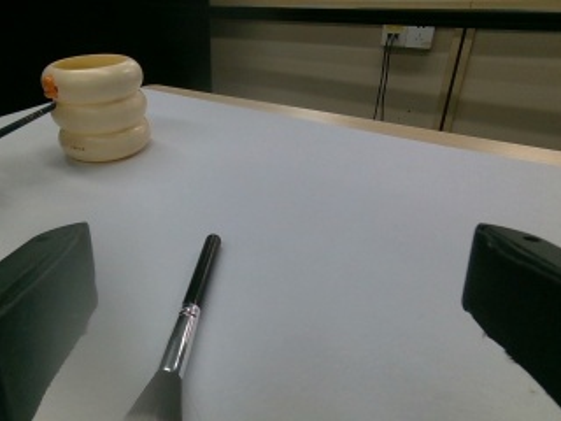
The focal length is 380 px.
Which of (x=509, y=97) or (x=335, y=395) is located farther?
(x=509, y=97)

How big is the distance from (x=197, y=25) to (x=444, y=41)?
0.879 m

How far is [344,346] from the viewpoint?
210mm

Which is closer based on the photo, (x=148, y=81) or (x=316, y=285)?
(x=316, y=285)

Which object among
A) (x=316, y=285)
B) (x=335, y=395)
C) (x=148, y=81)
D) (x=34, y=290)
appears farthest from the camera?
(x=148, y=81)

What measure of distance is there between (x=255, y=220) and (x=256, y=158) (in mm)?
119

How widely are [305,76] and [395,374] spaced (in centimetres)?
155.4

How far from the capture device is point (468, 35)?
1330 mm

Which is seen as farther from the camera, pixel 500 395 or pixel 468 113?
pixel 468 113

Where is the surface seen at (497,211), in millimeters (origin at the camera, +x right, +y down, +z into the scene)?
(177, 1, 330)

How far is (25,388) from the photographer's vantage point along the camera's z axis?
0.060 metres

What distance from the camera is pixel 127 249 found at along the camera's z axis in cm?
27.6

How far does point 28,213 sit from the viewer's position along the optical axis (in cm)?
31.4

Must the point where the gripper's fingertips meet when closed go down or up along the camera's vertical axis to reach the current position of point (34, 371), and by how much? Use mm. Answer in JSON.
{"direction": "down", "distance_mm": 22}

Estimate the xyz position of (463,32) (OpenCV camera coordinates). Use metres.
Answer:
(0.610, -0.598, 1.330)

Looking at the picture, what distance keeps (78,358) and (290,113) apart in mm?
491

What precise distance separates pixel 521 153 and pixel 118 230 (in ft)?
1.512

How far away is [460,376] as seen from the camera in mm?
197

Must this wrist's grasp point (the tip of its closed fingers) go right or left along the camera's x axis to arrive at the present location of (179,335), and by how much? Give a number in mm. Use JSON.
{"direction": "left", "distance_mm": 53}

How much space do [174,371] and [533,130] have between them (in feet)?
5.093

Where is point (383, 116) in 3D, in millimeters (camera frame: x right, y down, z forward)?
(403, -374, 1557)

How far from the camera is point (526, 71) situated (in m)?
1.313

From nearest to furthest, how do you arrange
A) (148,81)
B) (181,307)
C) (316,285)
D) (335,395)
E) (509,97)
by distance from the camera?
(335,395), (181,307), (316,285), (148,81), (509,97)

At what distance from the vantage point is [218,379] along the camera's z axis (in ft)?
0.622

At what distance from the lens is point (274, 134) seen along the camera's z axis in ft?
1.560

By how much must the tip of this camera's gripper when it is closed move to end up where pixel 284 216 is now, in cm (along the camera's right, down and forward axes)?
(0.5, -0.1, 20.5)

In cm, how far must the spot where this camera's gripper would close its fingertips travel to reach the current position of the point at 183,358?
11.6
